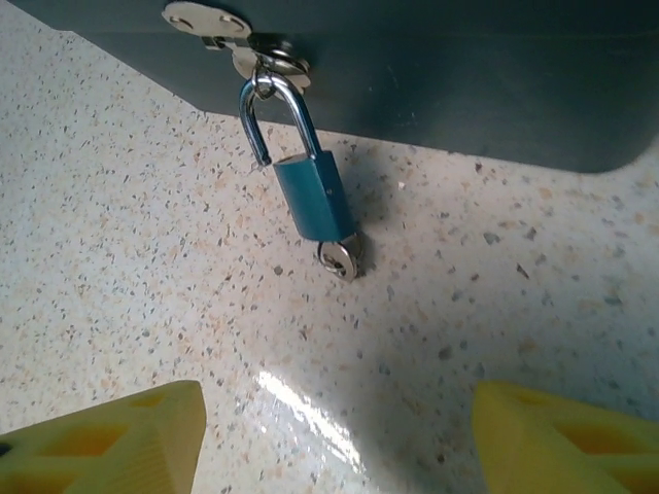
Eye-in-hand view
[INFO] end-effector offset to the blue steel-shackled padlock at (310, 201): left 0.7 centimetres, then up 3.6 centimetres, then forward 3.7 centimetres
[INFO] claw tip to the dark grey box at (463, 83) distance: 7.4 centimetres
